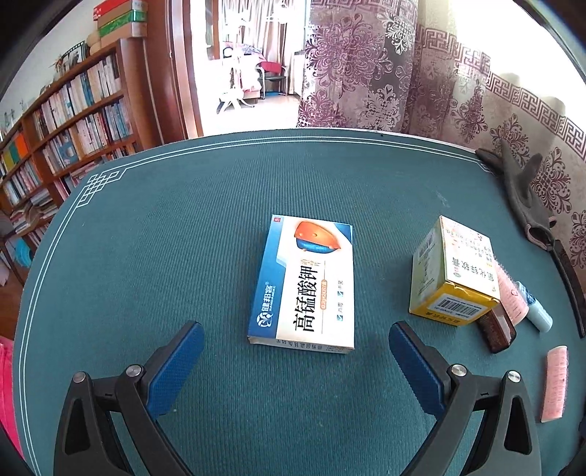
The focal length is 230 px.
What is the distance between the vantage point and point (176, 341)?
8.7 centimetres

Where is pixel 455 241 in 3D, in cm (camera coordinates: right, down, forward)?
(9.3, -0.9, 10.9)

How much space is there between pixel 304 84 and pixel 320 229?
361 millimetres

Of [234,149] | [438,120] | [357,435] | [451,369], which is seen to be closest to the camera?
[451,369]

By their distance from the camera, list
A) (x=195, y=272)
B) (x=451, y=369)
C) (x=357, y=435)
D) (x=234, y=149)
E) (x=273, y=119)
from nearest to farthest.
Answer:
(x=451, y=369)
(x=357, y=435)
(x=195, y=272)
(x=234, y=149)
(x=273, y=119)

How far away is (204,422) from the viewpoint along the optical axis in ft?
0.293

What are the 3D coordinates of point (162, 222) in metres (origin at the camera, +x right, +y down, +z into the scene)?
(-0.115, -0.030, 0.167)

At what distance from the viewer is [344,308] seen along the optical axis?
0.115 metres

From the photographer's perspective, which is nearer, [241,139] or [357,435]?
[357,435]

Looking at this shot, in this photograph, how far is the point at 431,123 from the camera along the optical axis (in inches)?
12.41

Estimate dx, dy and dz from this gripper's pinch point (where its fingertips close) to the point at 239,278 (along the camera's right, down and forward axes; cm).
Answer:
(-3.7, -2.1, 1.1)

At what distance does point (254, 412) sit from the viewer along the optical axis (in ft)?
0.315

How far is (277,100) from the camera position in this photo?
2926 mm

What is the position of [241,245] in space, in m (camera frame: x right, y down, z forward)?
(-0.039, -0.009, 0.157)

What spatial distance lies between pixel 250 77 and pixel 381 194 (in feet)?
12.146

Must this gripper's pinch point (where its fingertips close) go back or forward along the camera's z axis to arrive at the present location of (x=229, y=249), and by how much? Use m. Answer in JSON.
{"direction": "forward", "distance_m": 0.023}

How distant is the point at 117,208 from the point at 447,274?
0.935 ft

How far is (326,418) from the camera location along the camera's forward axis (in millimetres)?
96

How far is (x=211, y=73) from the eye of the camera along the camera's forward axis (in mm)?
2054

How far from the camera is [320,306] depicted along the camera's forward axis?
0.113m

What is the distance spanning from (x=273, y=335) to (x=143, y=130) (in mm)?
1166

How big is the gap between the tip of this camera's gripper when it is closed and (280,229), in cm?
5.6

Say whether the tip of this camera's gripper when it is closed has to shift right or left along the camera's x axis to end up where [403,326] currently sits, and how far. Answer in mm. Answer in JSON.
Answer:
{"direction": "right", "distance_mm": 54}

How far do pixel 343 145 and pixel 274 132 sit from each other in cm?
9.2

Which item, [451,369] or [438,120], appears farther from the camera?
[438,120]

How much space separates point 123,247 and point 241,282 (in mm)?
115
